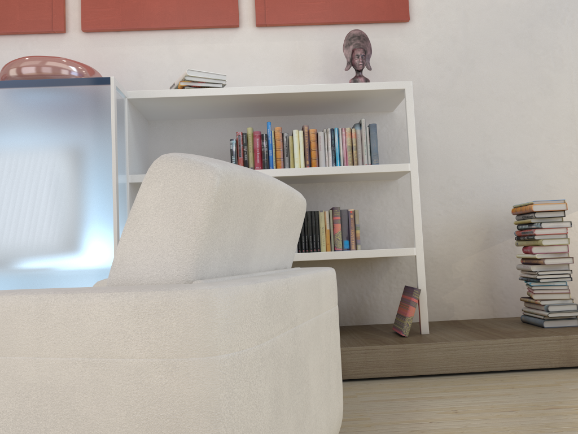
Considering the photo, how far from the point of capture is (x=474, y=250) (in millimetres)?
3198

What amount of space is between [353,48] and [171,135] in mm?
1248

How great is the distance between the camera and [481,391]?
7.06ft

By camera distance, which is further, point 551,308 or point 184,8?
point 184,8

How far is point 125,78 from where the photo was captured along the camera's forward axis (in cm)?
321

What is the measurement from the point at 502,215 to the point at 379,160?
866 millimetres

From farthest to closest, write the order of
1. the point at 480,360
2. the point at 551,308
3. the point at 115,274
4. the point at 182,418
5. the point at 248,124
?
the point at 248,124, the point at 551,308, the point at 480,360, the point at 115,274, the point at 182,418

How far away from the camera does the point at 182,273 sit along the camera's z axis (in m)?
0.96

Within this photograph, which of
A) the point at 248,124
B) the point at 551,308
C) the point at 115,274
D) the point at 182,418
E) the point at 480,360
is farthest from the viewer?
the point at 248,124

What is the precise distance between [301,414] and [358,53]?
235 cm

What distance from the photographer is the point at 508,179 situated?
3239 millimetres

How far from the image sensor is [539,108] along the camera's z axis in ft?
10.8

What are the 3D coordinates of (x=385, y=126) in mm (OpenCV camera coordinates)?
(627, -587, 3242)

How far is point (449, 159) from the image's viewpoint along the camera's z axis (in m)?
3.24

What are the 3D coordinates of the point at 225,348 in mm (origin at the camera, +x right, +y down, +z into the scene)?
(-105, 218, 828)

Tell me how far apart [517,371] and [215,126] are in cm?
221

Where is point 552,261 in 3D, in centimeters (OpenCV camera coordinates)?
(144, 24, 274)

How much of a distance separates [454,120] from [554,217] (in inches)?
34.7

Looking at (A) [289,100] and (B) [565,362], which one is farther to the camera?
(A) [289,100]

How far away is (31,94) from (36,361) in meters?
2.02

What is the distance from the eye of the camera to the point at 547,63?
3308 mm

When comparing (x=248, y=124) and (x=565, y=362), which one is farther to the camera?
(x=248, y=124)

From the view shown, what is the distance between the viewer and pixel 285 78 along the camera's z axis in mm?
3244
